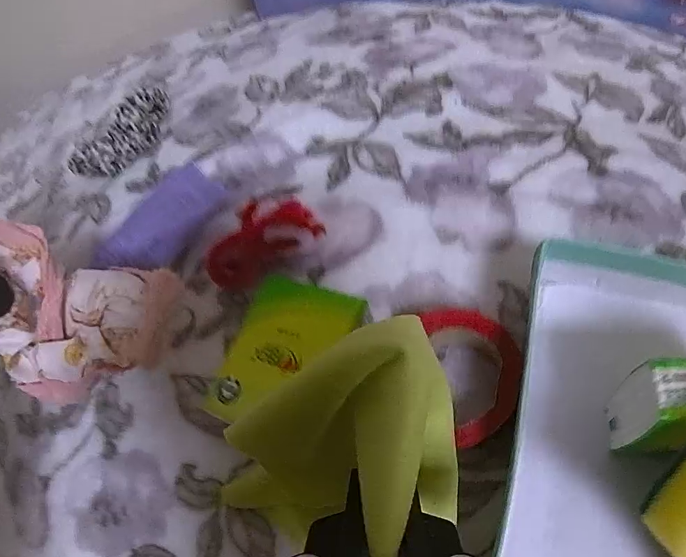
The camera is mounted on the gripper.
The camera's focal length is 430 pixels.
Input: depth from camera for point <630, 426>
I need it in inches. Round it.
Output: ~4 in
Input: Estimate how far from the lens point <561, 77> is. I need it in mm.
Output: ~229 mm
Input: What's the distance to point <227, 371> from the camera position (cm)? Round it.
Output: ~16 cm
